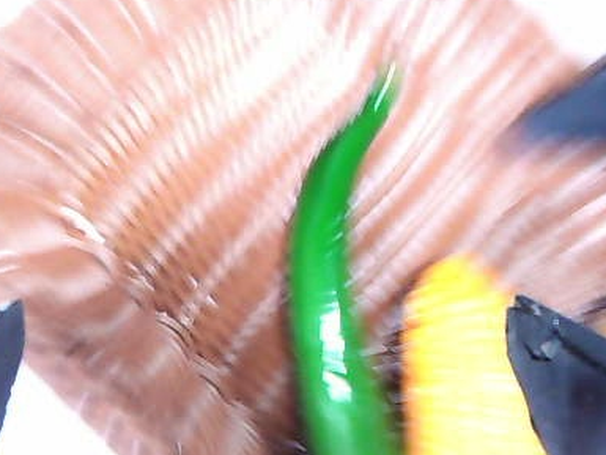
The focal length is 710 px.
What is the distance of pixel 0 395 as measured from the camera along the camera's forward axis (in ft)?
0.31

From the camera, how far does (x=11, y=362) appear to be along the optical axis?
107 millimetres

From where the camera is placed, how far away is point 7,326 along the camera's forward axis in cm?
10.8

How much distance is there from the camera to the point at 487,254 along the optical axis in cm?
29.1

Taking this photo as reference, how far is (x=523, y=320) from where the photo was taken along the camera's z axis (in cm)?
11.2
